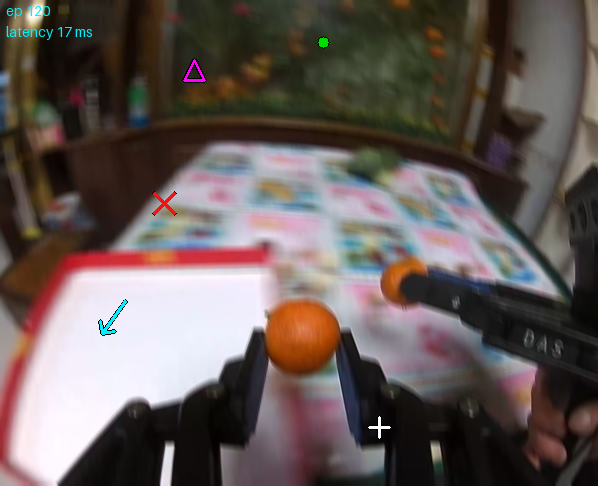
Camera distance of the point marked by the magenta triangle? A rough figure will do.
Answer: It's roughly 118 centimetres from the lens.
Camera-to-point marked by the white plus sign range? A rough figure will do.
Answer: It's about 6 centimetres away.
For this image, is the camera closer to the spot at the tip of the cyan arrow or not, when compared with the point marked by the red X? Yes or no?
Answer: Yes
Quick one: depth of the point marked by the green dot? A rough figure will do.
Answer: 112 centimetres or so.
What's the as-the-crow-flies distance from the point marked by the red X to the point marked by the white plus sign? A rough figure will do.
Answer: roughly 45 centimetres
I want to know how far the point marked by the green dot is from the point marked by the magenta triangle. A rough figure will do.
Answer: Just about 70 centimetres.
